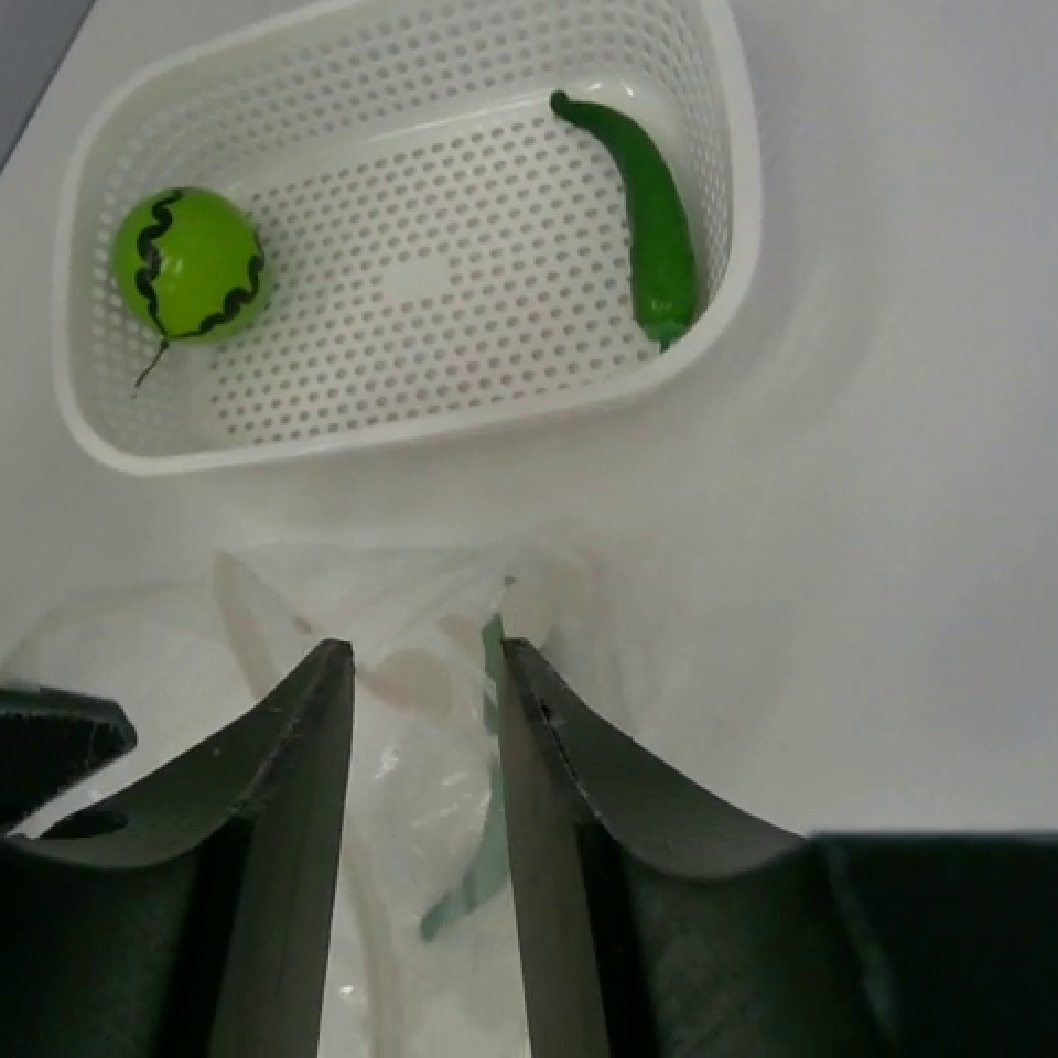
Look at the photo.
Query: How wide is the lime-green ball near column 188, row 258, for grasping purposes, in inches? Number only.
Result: 3.1
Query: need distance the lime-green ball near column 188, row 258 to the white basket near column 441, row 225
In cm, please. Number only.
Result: 14.2
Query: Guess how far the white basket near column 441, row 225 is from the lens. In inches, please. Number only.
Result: 19.3
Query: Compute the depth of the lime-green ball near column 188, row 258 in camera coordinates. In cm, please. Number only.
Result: 45.0
